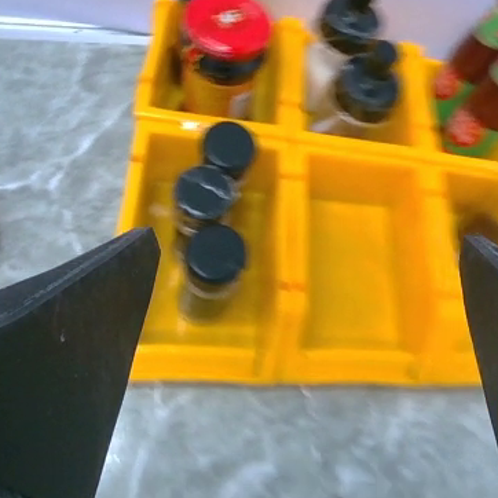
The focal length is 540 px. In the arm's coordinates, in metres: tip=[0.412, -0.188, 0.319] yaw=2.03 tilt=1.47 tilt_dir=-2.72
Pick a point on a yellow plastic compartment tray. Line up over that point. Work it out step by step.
Yellow plastic compartment tray: pixel (290, 260)
Spot straight below the gripper: (194, 422)
Error right in the image: about 0.045 m
Error up in the image: about 0.096 m
Image right, in the arm's axes = (cos(yaw), sin(yaw)) = (cos(2.03), sin(2.03)) = (-0.443, 0.896)
Image up, in the arm's axes = (-sin(yaw), cos(yaw)) = (-0.896, -0.443)
Move = error right * image right + error up * image up = 0.045 * (-0.443, 0.896) + 0.096 * (-0.896, -0.443) = (-0.106, -0.002) m
New position = tip + move = (0.412, -0.188) + (-0.106, -0.002) = (0.306, -0.190) m
Length of the move = sqrt((-0.106)^2 + (-0.002)^2) = 0.106 m
Lined up before moving (within 0.02 m)? 0.106 >= 0.02, so no
